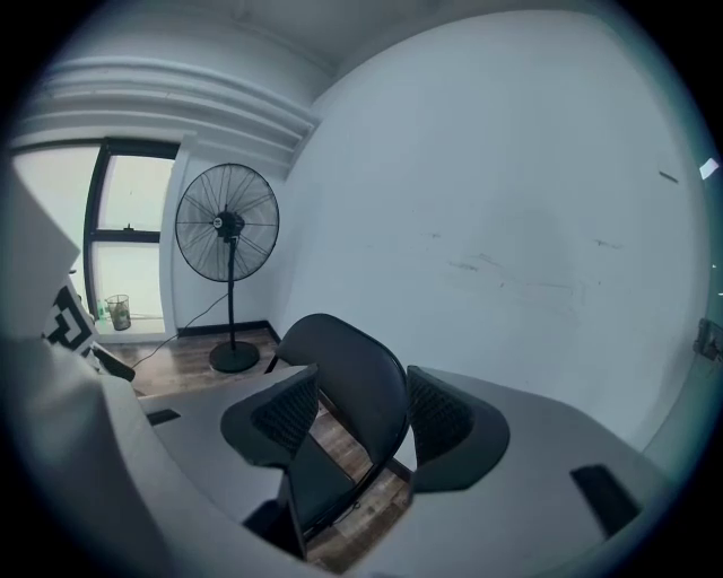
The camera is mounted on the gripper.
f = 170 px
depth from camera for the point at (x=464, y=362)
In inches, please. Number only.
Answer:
17.6
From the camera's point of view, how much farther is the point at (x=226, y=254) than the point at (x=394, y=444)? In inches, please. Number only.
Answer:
29.8
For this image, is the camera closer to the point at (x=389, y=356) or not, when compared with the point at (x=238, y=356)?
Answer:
yep
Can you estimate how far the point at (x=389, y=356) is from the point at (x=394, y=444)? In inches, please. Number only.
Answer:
6.8
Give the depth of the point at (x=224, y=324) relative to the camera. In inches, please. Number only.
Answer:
55.3
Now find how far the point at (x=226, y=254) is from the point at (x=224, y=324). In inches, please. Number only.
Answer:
32.8
